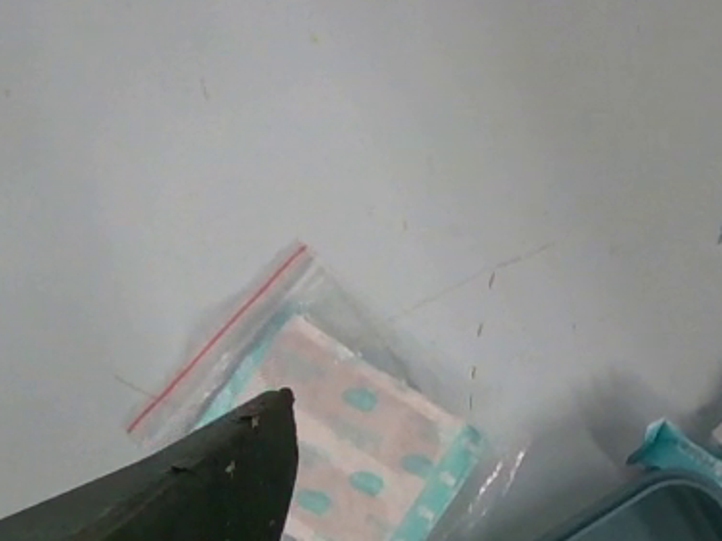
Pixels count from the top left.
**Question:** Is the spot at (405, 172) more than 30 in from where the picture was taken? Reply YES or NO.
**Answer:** NO

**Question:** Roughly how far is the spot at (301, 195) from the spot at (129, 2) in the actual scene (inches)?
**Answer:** About 3.8 in apart.

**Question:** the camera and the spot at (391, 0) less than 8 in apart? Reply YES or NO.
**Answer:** NO

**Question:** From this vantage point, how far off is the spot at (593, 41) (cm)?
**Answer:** Somewhere near 31.8 cm.

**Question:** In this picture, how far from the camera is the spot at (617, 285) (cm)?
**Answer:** Close to 30.5 cm.

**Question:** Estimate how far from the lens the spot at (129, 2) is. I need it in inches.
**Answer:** That's 13.2 in.

